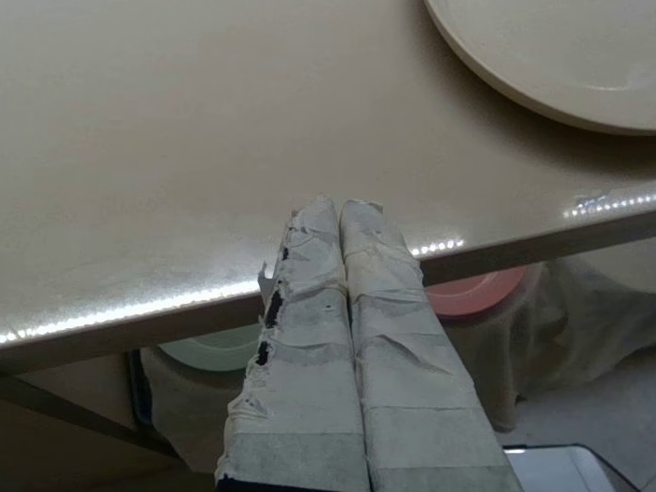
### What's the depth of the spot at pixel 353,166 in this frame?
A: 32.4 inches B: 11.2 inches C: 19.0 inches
B

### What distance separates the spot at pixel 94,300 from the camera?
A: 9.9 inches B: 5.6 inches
A

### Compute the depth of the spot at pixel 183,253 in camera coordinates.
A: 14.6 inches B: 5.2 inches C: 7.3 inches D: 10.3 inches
D

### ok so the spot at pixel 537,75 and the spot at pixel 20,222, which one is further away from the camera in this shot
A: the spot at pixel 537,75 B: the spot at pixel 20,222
A

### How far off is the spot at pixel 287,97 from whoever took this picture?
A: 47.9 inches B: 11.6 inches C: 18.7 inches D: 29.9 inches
B

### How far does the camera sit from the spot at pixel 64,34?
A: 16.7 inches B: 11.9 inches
B

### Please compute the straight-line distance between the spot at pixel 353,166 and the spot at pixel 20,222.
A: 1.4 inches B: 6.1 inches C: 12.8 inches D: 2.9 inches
B

